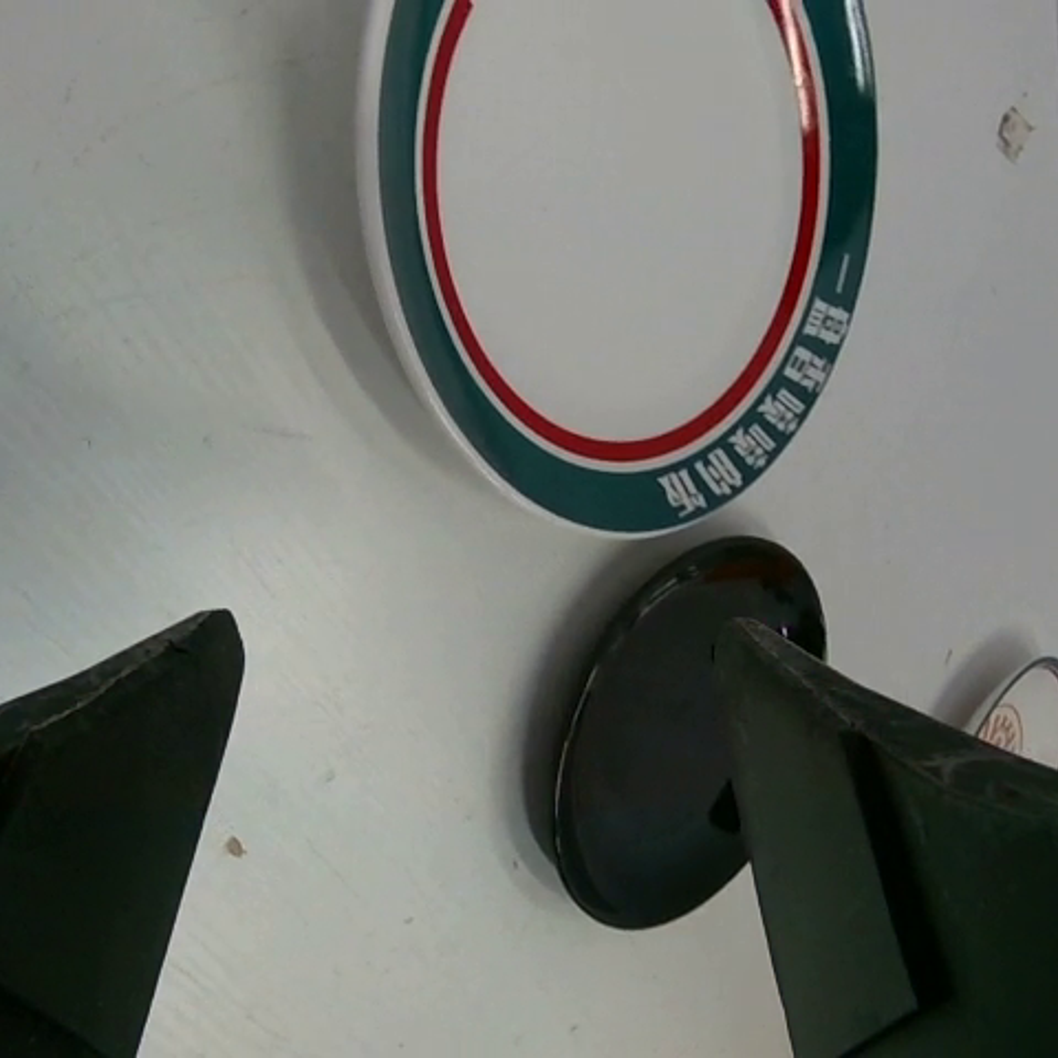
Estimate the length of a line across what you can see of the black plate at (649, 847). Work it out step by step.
True size ≈ 14.5 cm
Opposite edges: (607, 921), (753, 538)
Apparent size = √((753 − 607)² + (921 − 538)²) = 410 px
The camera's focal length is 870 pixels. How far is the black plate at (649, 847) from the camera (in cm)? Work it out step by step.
Depth = focal length × true size / apparent size = 870 × 14.5 / 410 = 30.8 cm
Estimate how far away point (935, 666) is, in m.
0.47
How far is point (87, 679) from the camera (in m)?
0.11
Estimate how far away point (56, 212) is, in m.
0.17
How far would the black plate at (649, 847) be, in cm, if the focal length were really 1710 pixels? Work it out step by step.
Depth = focal length × true size / apparent size = 1710 × 14.5 / 410 = 60.5 cm
